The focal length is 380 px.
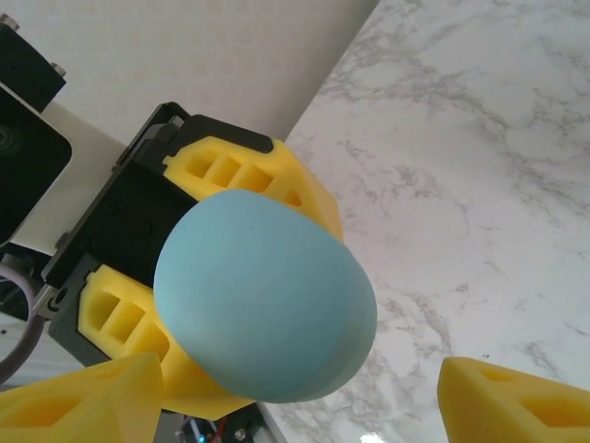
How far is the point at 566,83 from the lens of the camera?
419 mm

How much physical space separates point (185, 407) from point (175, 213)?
73 mm

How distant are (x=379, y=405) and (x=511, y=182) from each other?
0.282 metres

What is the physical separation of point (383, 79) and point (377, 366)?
45.3 cm

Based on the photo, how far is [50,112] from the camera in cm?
12.7

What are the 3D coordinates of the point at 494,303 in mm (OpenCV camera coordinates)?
(197, 82, 372)

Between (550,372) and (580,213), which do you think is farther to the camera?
(580,213)

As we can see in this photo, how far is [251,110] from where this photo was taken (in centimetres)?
76.5

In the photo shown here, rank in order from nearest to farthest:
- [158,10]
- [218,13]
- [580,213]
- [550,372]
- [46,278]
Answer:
[46,278], [550,372], [580,213], [158,10], [218,13]

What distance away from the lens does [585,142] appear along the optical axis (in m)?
0.380

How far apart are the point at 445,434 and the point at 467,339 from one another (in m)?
0.091

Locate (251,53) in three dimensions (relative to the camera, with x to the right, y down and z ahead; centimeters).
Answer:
(-8.2, -31.5, 72.1)

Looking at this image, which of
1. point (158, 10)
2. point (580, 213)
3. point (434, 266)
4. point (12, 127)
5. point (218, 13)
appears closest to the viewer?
point (12, 127)

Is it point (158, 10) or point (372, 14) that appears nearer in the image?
point (158, 10)

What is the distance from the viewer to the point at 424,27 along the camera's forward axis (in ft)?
2.034

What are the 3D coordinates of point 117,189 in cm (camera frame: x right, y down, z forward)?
(-6.4, -1.1, 13.8)

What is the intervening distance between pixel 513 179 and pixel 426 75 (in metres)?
0.239

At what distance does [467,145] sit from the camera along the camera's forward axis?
1.543 ft

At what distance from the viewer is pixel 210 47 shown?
0.679 m

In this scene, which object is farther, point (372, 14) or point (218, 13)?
point (372, 14)

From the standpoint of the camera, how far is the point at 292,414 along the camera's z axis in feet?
1.559

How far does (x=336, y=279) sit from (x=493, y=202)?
0.399 meters

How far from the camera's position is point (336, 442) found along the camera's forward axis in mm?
420
